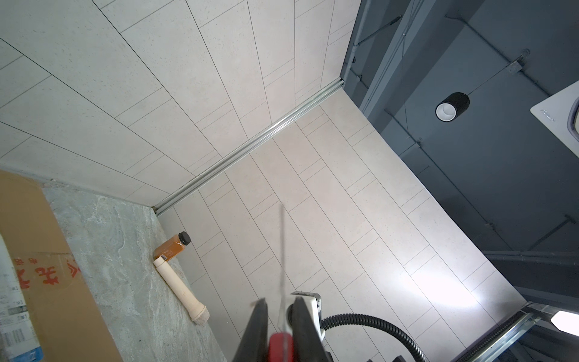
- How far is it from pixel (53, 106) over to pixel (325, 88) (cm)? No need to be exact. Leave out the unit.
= 85
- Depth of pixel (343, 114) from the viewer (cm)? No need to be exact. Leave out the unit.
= 89
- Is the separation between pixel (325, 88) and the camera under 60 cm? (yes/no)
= no
